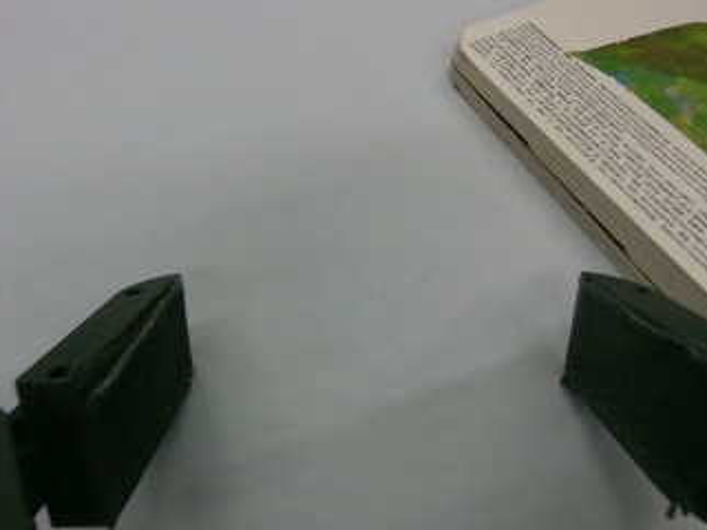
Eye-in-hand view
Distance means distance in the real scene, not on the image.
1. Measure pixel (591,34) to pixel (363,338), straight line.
11.3 cm.
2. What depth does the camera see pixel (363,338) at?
10.5 cm.
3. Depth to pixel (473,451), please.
9.5 cm.
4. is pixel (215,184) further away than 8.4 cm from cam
Yes.
